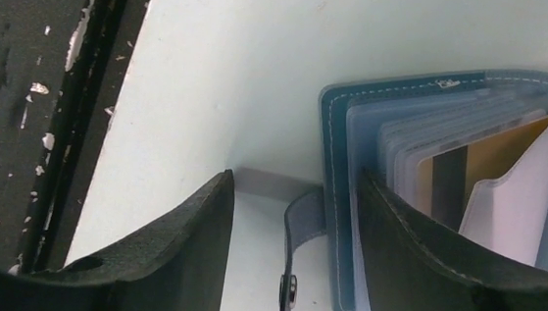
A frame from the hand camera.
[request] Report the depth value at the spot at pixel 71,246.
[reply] 16.0 centimetres
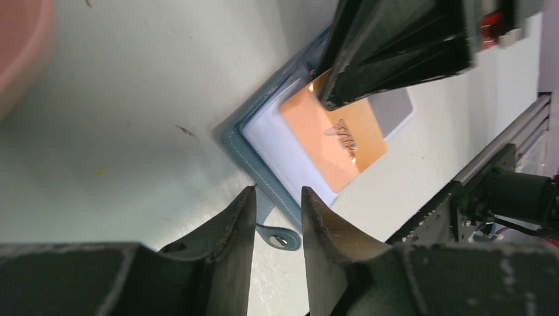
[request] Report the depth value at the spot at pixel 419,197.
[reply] 30.4 centimetres
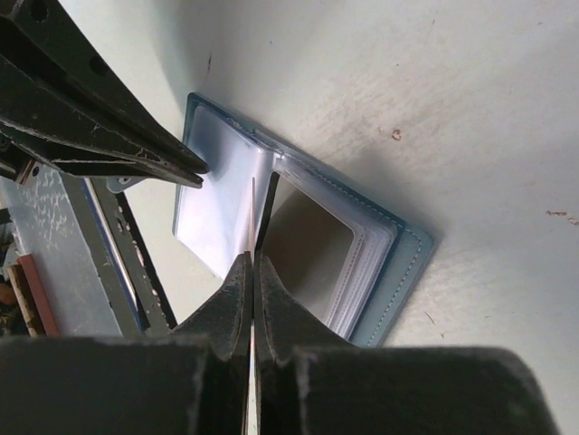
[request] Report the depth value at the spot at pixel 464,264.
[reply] 14.6 centimetres
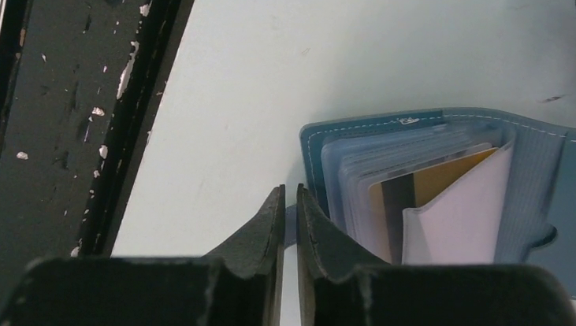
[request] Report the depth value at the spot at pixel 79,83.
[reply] 13.8 centimetres
